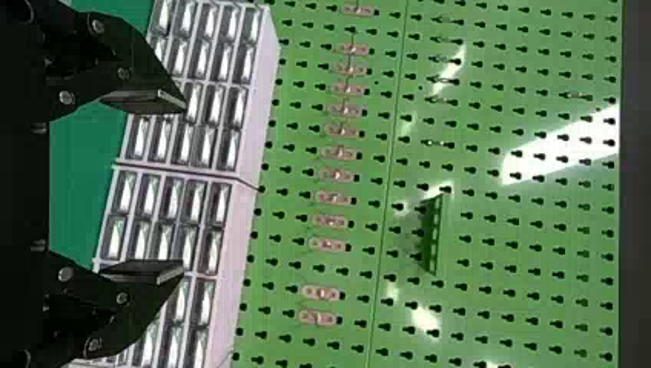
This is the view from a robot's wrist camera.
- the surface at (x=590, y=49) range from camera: 750 mm.
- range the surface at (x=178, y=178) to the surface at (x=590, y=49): 926 mm.
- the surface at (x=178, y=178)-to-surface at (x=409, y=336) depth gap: 106 mm.
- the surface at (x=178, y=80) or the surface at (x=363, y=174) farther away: The surface at (x=363, y=174).
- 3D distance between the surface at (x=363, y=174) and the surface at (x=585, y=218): 483 mm.
